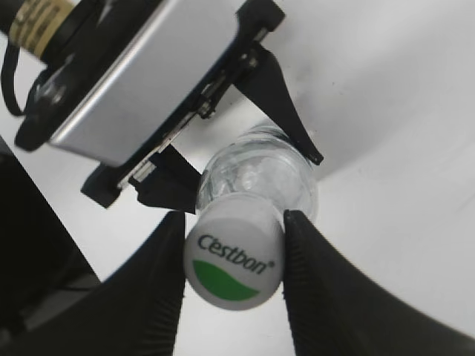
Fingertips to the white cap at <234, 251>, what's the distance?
0.8in
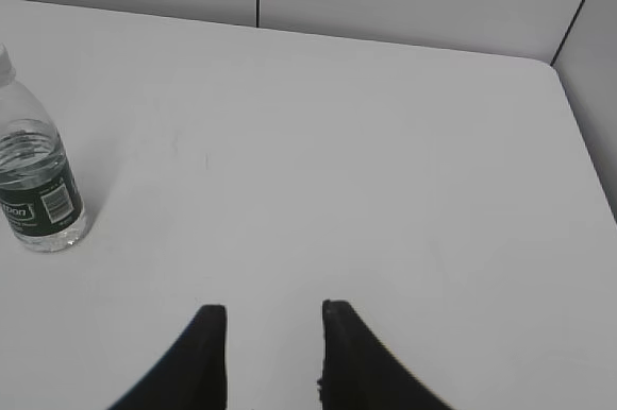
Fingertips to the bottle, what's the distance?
12.1in
